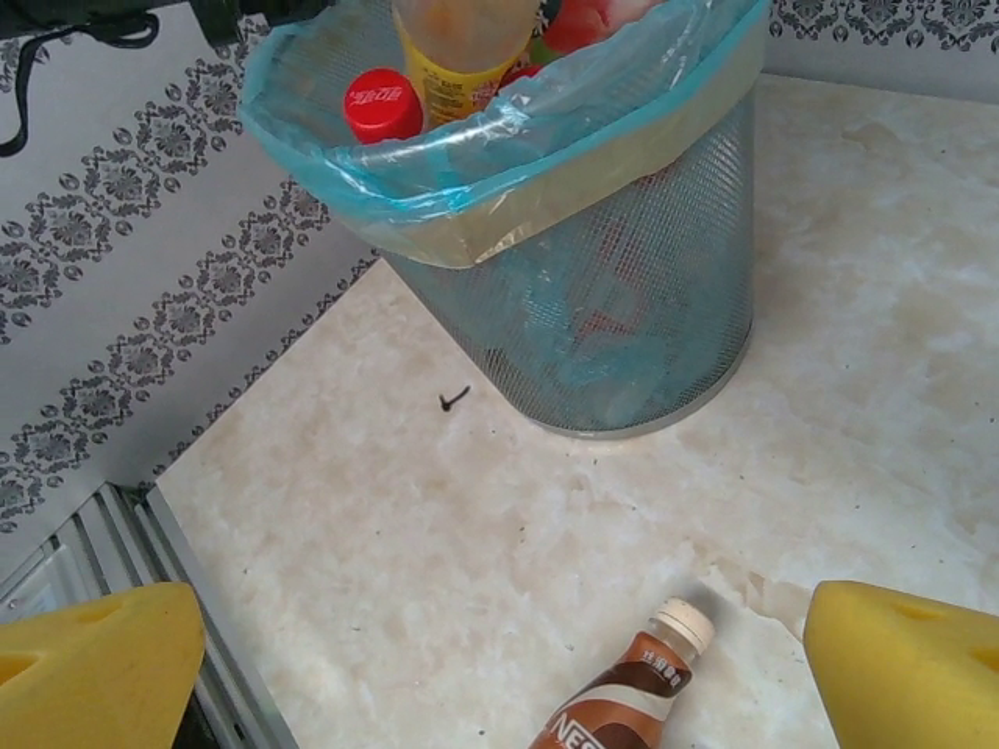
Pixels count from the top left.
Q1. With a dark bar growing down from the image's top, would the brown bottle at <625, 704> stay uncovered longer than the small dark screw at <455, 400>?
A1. Yes.

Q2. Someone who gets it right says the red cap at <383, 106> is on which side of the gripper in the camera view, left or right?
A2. Left.

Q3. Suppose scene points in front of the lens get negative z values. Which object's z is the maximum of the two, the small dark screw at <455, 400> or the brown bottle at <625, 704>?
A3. The brown bottle.

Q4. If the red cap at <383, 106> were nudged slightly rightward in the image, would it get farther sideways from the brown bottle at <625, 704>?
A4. No.

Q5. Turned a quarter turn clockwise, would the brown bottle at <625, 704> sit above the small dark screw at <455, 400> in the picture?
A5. No.

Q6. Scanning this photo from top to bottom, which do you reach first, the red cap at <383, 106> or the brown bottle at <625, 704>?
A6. The red cap.

